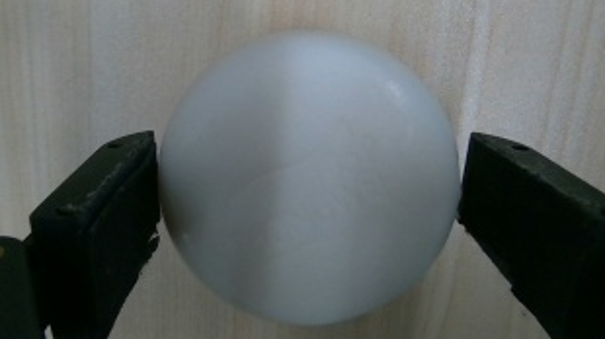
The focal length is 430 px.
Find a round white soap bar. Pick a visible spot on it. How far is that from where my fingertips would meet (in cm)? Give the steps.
Where the fingertips would meet: pixel (309, 158), depth ≈ 11.4 cm
Round white soap bar: pixel (311, 178), depth ≈ 7.3 cm
Ahead = object depth − fingertip depth = 7.3 − 11.4 = -4.1 cm
Right of the fingertips ≈ -0.3 cm
Down from the fingertips ≈ 0.1 cm
Distance = √(ahead² + right² + down²) = √((-4.1)² + (-0.3)² + 0.1²) = 4.1 cm
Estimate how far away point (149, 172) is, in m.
0.08
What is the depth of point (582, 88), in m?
0.12
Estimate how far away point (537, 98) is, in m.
0.12
